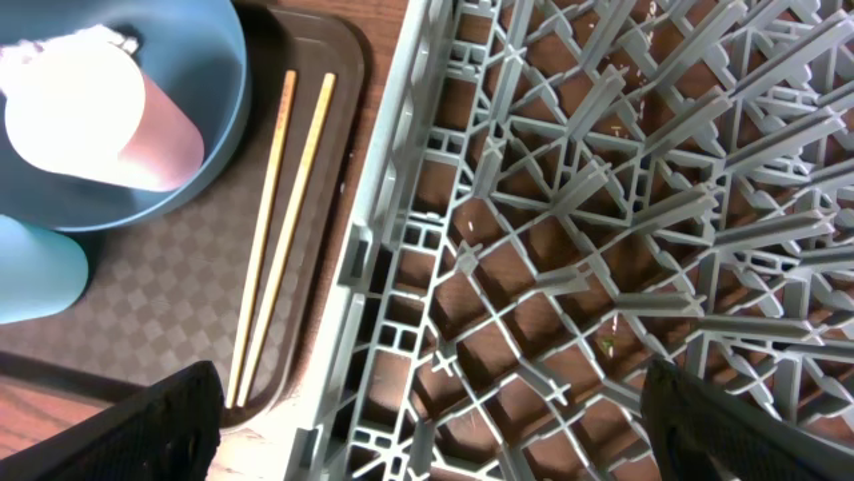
wrist cam: the pale pink cup at (x=99, y=128) above or below the jaws' center line, how far
A) up by 0.030 m
B) down by 0.030 m
-> A
How far apart are the jaw tips and the dark brown serving tray at (x=150, y=322)?
A) 0.281 m
B) 0.066 m
C) 0.136 m
D) 0.032 m
-> A
Estimate the distance between the camera and the pale pink cup at (x=99, y=128).
A) 0.077 m
B) 0.132 m
C) 0.044 m
D) 0.227 m
-> D
Left of the end effector or right of it, where's the pale pink cup at (x=99, y=128)?
A) left
B) right
-> A
